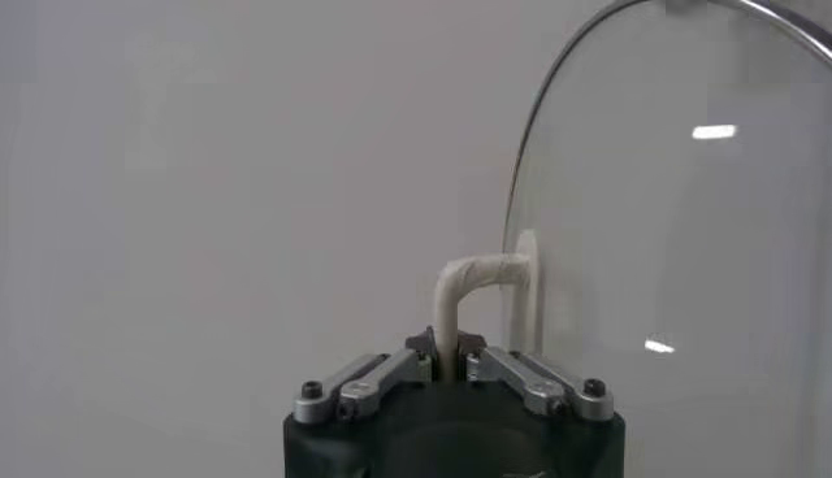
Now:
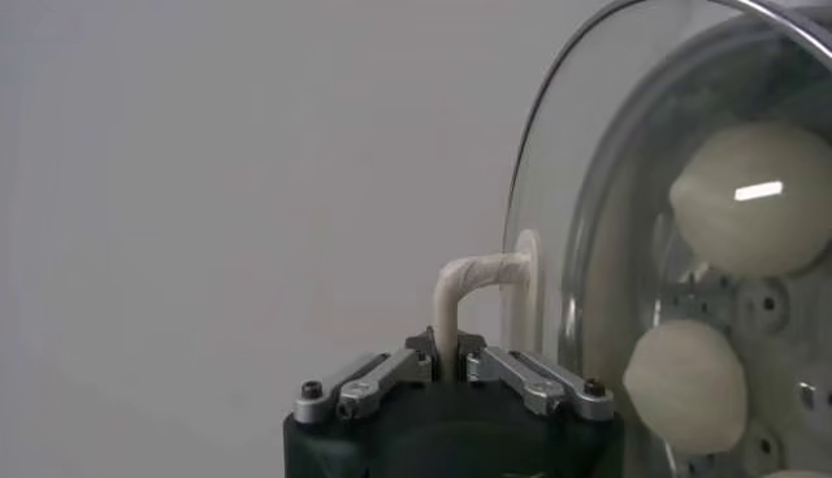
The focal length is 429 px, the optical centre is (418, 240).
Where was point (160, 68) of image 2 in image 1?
out of view
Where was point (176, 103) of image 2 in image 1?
out of view
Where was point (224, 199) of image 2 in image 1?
out of view
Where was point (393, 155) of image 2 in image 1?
out of view
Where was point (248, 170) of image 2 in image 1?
out of view
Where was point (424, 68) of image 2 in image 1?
out of view
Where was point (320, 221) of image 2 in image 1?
out of view
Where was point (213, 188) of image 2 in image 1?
out of view
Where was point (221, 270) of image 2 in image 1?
out of view
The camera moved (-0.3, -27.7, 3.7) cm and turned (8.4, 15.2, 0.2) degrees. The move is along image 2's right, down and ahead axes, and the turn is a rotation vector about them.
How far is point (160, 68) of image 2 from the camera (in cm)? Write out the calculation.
Same point in image 1: out of view, so can't triangulate
Depth ~ 46.9 cm
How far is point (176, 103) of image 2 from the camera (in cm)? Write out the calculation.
Same point in image 1: out of view, so can't triangulate
Depth ~ 47.0 cm
